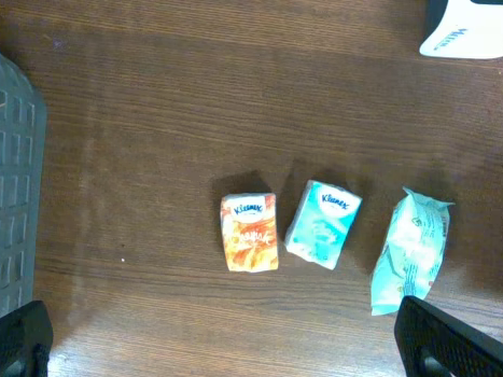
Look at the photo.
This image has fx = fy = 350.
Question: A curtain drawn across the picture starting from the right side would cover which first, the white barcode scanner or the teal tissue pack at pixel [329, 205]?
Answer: the white barcode scanner

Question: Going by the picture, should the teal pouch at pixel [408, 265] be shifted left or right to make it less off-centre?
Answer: left

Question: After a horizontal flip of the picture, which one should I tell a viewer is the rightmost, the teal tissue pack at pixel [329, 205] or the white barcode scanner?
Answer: the teal tissue pack

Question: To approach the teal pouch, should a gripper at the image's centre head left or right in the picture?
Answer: right

